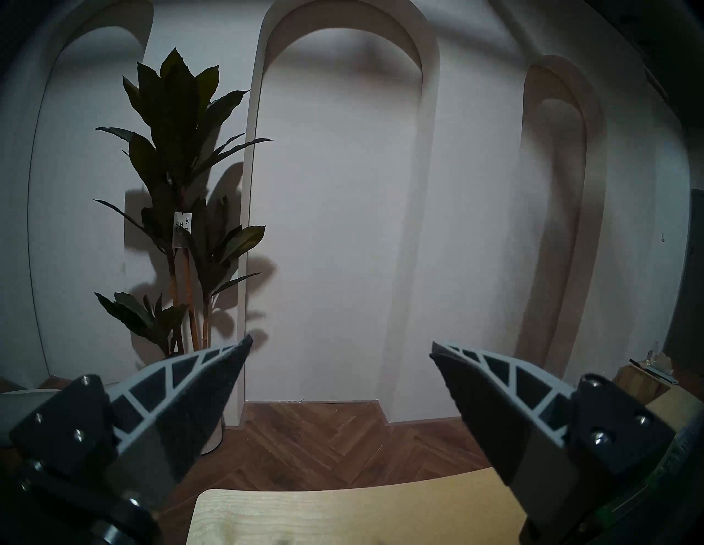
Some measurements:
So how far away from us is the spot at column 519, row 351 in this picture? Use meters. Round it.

That's 1.74 meters.

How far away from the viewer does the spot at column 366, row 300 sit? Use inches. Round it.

Depth: 58 inches.

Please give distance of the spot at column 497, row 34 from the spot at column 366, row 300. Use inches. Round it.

Just about 62 inches.

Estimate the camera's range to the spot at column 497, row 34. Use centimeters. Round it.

About 110 centimeters from the camera.

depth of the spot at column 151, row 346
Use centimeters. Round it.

That's 113 centimeters.

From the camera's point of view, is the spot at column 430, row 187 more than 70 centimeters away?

yes

